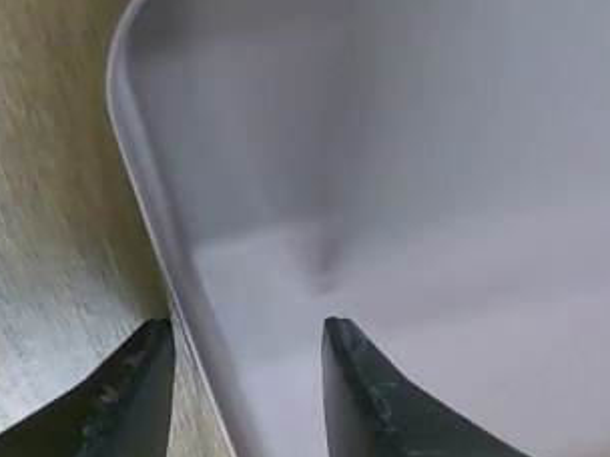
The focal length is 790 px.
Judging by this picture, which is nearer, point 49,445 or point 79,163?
point 49,445

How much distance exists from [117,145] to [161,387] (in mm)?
42

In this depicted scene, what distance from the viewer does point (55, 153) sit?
12.9 centimetres

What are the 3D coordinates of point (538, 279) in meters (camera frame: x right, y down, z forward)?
(0.052, 0.011, 0.178)

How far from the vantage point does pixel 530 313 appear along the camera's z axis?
0.184 m

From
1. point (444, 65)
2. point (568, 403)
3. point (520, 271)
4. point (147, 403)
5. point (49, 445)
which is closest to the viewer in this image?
point (49, 445)

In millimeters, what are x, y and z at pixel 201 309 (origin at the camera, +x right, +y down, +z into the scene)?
(-21, 16, 156)

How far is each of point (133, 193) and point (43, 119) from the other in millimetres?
21

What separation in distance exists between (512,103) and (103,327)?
0.090 meters

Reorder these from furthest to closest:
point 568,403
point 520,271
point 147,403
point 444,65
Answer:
point 568,403
point 520,271
point 444,65
point 147,403

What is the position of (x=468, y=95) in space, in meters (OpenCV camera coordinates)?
(0.030, -0.024, 0.146)

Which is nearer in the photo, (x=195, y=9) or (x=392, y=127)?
(x=195, y=9)

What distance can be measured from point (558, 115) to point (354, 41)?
47 millimetres

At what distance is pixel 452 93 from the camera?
14.5 cm

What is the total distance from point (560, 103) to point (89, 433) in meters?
0.109

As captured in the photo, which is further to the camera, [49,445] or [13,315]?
[13,315]

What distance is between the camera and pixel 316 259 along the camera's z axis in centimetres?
15.7

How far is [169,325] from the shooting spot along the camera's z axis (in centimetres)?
14.9

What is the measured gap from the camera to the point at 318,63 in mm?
134

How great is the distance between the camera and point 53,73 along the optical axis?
12.2cm

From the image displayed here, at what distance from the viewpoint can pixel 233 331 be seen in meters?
0.162

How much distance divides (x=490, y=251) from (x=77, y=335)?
0.087m

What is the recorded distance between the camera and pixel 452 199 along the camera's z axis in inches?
6.24
